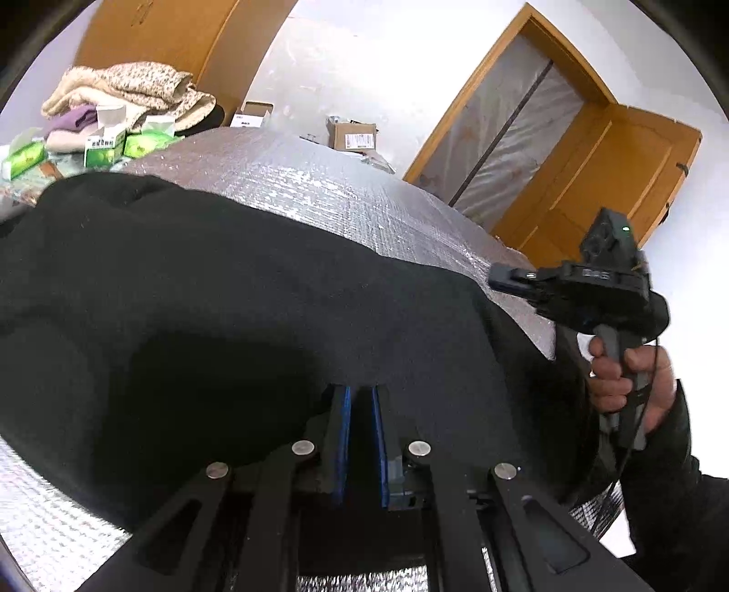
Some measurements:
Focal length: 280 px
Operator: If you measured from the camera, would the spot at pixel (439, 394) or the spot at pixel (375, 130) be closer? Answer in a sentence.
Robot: It's the spot at pixel (439, 394).
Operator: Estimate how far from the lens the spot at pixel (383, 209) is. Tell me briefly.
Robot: About 35.7 centimetres from the camera.
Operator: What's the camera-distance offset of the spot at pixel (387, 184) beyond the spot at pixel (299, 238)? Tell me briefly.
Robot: By about 30.9 centimetres.
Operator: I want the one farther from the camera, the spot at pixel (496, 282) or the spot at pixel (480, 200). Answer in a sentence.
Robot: That would be the spot at pixel (480, 200).
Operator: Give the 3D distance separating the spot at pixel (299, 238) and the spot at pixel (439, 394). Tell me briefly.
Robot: Around 13.3 centimetres, point to point.
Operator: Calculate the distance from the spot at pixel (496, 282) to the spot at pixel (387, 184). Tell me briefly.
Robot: Approximately 35.1 centimetres.
